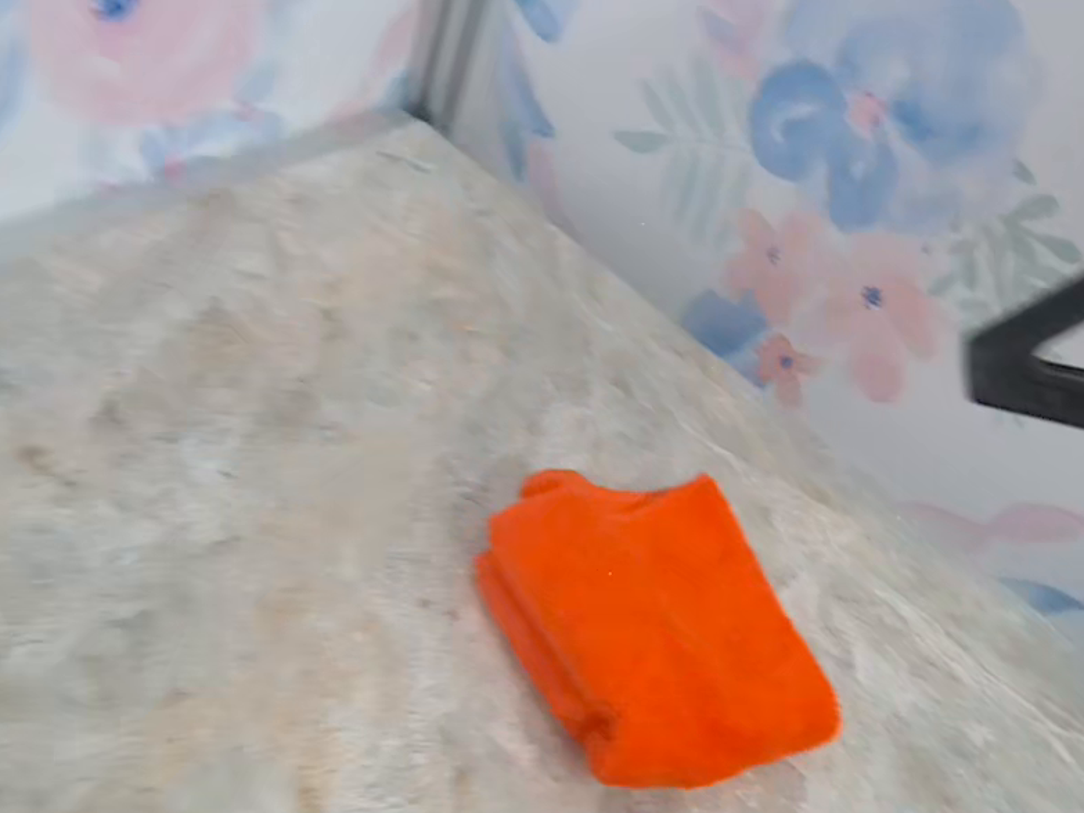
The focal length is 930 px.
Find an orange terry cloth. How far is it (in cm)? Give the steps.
Position in the image: (622, 581)
Endpoints: (560, 471), (732, 775)
Size in pixels = sqrt((732 - 560)^2 + (775 - 471)^2) = 349 px
Physical size: about 14.1 cm
Depth = focal length * physical size / size in pixels = 930 * 14.1 / 349 = 37.6 cm
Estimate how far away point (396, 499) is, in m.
0.44
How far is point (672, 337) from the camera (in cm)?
58.6
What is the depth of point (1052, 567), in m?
0.58
